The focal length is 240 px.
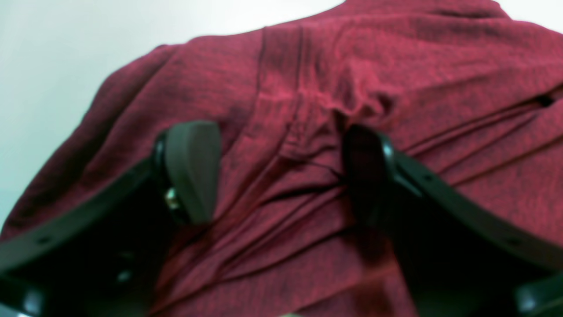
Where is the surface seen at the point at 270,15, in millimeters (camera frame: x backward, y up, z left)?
(-159, 95, 8)

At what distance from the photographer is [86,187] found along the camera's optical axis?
101 millimetres

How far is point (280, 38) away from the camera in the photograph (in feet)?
0.38

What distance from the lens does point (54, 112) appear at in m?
0.13

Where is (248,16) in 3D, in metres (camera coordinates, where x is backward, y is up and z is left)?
(-0.157, 0.093, 0.022)

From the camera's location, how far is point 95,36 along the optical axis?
0.469ft

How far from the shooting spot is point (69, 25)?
142 mm

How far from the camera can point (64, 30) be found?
0.14m

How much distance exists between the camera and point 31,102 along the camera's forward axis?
13.2cm

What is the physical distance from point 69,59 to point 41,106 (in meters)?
0.03

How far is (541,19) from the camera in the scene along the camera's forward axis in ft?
0.64

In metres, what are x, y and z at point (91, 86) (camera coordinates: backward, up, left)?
(-0.137, 0.041, 0.109)

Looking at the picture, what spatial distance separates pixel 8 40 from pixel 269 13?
155mm

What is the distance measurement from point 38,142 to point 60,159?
50 millimetres

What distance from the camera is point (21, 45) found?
5.39 inches
